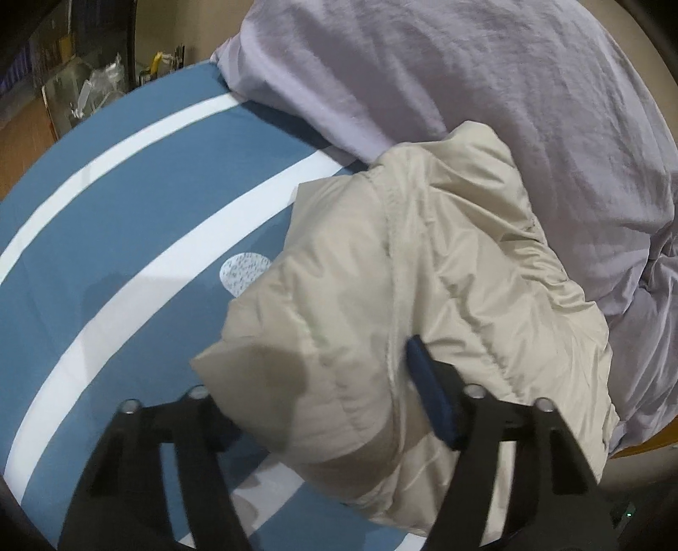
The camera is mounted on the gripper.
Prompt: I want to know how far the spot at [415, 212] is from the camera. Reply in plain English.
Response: Approximately 5 in.

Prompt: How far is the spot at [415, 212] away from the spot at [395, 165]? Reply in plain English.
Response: Around 1 in.

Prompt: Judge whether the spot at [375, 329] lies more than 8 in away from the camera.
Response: No

